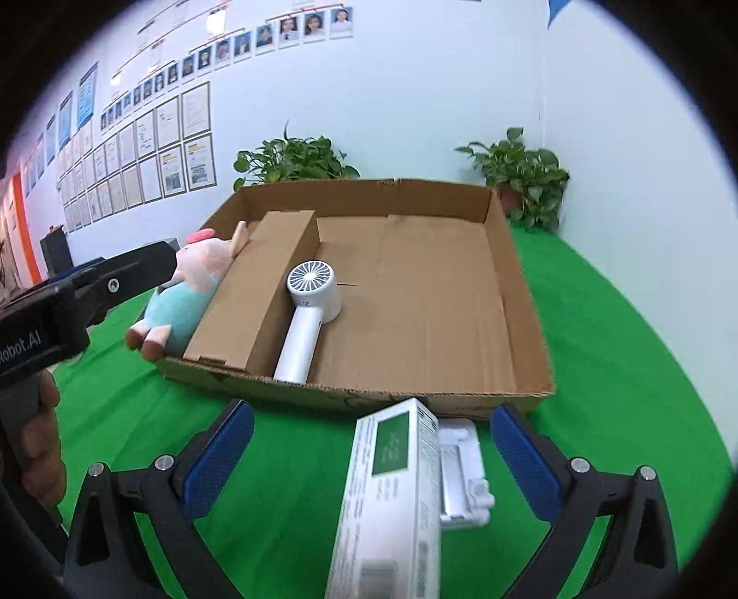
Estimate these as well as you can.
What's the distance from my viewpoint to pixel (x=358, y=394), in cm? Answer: 20.9 centimetres
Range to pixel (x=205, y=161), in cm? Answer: 116.5 centimetres
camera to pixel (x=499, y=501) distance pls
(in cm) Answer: 18.0 centimetres
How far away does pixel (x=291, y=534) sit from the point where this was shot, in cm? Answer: 16.5 centimetres
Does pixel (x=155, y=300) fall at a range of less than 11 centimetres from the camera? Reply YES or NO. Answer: NO
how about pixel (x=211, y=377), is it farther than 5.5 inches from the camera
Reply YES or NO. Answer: YES
